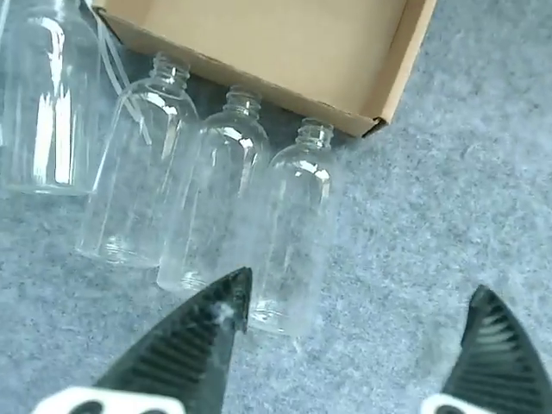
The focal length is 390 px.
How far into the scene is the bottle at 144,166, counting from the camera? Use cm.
22.2 centimeters
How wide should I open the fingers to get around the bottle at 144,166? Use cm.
4.6 centimeters
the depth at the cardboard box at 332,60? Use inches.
9.1 inches
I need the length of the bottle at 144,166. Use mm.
114 millimeters
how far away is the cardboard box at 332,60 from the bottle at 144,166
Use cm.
12.5 centimeters
